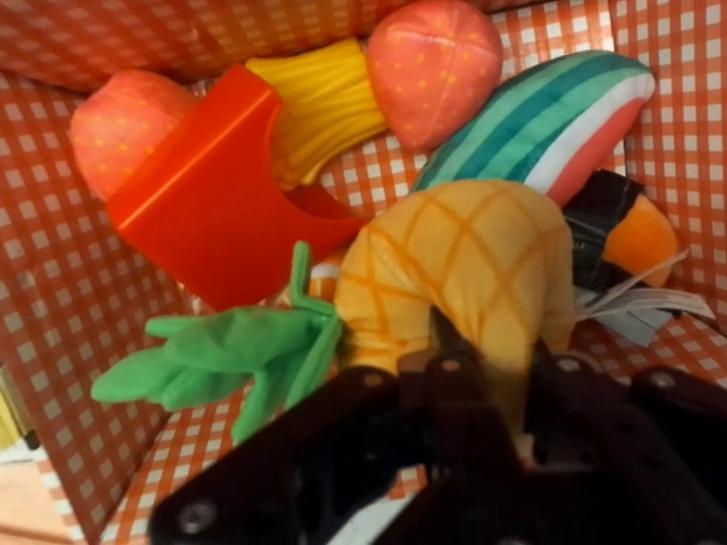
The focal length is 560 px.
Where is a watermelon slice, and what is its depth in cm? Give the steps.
Location: (534, 120)
Edges: (493, 93), (584, 182)
Size in the image = √((584 − 493)² + (182 − 93)²) = 127 px
Actual size ≈ 4.5 cm
Distance = focal length × actual size ÷ size in the image = 560 × 4.5 ÷ 127 = 19.8 cm
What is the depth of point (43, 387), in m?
0.185
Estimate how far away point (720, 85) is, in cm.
17.9
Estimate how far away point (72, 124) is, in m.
0.197
